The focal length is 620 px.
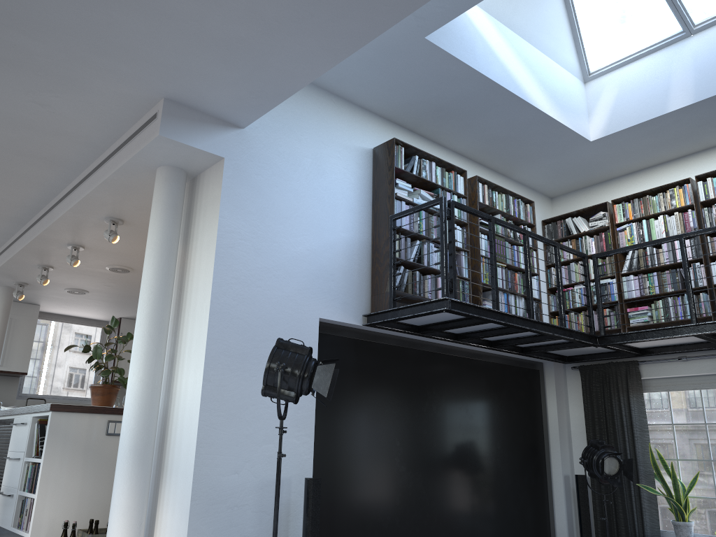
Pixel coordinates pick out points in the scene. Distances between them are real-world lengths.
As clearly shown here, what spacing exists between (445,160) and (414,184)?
828 millimetres

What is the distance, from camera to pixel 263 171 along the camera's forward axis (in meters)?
4.98

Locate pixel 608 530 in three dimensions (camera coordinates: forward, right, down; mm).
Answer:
(5817, 2353, 2692)

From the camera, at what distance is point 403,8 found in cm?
357

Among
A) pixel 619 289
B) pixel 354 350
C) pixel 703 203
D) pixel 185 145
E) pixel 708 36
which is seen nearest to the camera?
pixel 185 145

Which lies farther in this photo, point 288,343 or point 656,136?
point 656,136

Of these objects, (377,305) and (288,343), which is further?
(377,305)

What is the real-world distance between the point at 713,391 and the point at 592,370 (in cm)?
118

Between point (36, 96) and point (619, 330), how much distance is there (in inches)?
234

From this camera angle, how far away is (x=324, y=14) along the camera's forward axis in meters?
3.63

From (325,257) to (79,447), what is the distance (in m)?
2.59

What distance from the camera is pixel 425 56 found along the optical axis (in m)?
5.15

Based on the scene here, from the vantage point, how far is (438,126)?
6239 mm

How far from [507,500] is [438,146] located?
12.1 feet

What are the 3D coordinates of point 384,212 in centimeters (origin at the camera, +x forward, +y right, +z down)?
(556, 24, -28)

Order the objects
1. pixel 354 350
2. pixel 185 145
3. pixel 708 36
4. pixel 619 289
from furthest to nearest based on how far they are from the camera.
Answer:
pixel 619 289 > pixel 708 36 > pixel 354 350 > pixel 185 145

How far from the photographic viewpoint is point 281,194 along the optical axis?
5.05m

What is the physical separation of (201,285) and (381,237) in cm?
170

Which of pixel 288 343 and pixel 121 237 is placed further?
pixel 121 237

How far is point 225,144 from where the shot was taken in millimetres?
4797

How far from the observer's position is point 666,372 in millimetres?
6383

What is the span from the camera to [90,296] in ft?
30.6

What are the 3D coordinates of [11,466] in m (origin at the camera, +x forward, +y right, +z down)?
(5.62, -3.14, 2.02)
